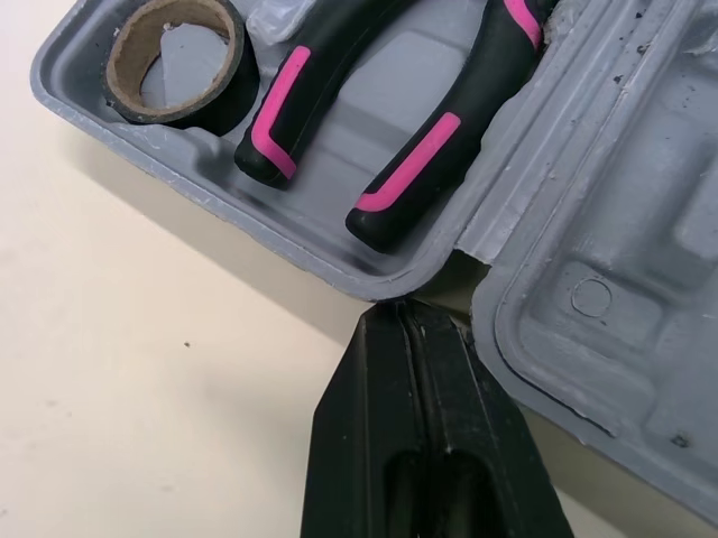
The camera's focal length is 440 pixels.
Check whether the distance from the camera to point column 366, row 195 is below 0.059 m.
nope
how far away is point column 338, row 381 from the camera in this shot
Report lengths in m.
0.075 m
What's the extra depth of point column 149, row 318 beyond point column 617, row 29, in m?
0.020 m
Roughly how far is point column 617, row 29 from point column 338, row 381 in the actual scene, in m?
0.091 m
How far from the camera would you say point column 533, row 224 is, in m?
0.084 m
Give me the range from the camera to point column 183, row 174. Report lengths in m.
0.100 m
